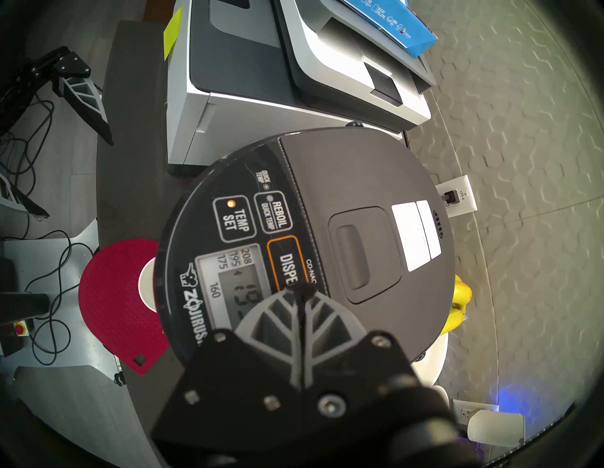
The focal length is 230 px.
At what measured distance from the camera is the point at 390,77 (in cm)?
31.4

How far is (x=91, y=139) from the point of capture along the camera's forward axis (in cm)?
100.4

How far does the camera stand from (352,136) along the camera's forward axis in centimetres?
17.7

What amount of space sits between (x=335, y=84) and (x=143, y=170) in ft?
1.14

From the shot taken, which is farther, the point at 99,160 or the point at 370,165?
the point at 99,160

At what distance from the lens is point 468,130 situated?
0.41 meters

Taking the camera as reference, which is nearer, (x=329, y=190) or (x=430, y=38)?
(x=329, y=190)

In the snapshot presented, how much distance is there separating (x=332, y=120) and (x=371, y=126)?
0.08 meters

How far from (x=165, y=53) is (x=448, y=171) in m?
0.59

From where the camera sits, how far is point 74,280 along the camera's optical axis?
836 millimetres

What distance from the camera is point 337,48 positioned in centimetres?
24.3

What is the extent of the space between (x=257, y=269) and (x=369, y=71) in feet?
0.99

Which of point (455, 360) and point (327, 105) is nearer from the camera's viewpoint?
point (327, 105)

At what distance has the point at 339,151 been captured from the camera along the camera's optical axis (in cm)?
15.9

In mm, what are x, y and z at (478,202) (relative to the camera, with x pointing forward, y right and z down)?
(415, 356, -52)

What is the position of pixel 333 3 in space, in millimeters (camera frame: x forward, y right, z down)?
(212, 38, -251)

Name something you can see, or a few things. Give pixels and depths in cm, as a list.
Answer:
- button (285, 261): 11.7 cm

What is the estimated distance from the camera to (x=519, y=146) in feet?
1.11
